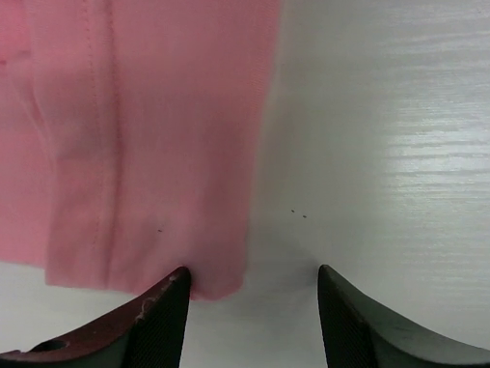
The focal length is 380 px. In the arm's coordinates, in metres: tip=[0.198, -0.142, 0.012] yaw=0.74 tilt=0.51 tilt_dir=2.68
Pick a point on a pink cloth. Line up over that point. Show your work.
Pink cloth: pixel (99, 114)
Going straight down, the gripper lands at: (253, 266)
Gap right in the picture ≈ -0.054 m
Gap up in the picture ≈ 0.061 m
Picture right, in the arm's axes = (cos(yaw), sin(yaw)) = (cos(0.74), sin(0.74)) = (0.738, 0.674)
Picture up, in the arm's axes = (-sin(yaw), cos(yaw)) = (-0.674, 0.738)
Move = gap right * picture right + gap up * picture up = -0.054 * (0.738, 0.674) + 0.061 * (-0.674, 0.738) = (-0.081, 0.009) m
New position = tip + move = (0.198, -0.142) + (-0.081, 0.009) = (0.117, -0.133) m
Length of the move = sqrt((-0.081)^2 + 0.009^2) = 0.081 m
Already lined up (within 0.02 m)? 0.081 >= 0.02, so no
